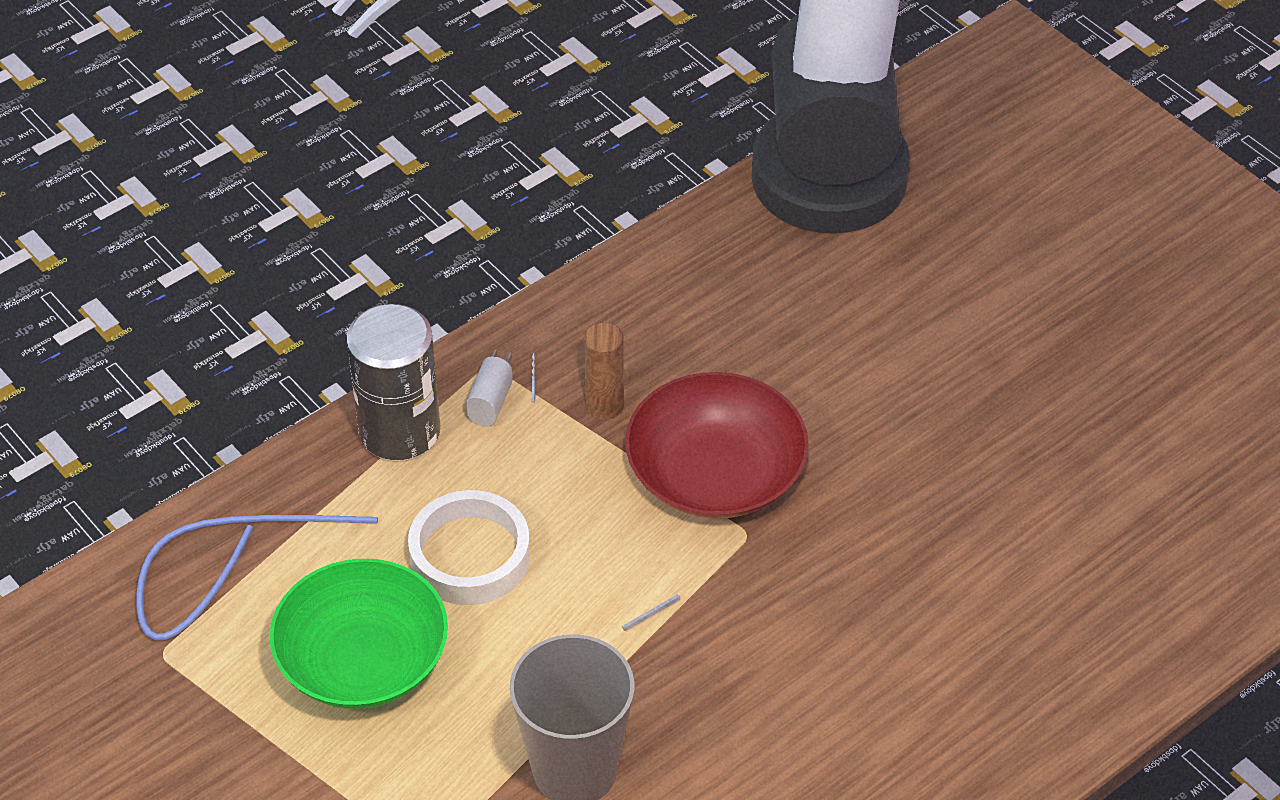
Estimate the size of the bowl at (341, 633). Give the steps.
Real span ≈ 13.2 cm
Endpoints: (269, 633), (446, 633)
Span in the image = 446 - 269 = 177 px
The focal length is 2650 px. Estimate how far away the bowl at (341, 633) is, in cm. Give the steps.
Depth = focal length · real span / span in the image = 2650 · 13.2 / 177 = 197.6 cm
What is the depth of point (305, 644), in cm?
199.9
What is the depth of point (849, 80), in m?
2.187
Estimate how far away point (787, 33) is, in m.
2.257
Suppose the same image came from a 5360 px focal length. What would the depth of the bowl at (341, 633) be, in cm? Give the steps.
Depth = focal length · real span / span in the image = 5360 · 13.2 / 177 = 399.7 cm
